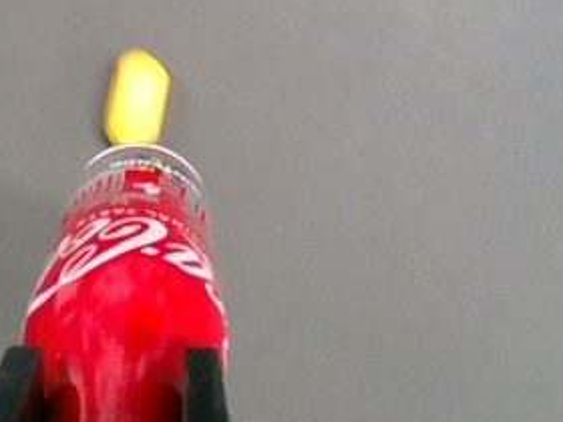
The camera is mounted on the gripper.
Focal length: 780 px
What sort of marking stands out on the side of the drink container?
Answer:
Large white flowing script lettering
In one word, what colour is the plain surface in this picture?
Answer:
Grey
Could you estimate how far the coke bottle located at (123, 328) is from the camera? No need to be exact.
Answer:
About 6 inches from the camera.
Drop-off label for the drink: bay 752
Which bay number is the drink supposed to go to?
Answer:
The drink is supposed to go to bay 752.
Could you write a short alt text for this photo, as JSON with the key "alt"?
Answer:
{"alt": "A red Coca-Cola container between two dark gripper fingers, with a small yellow object just beyond it"}
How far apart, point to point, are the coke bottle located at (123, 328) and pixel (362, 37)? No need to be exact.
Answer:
They're about 22 inches apart.
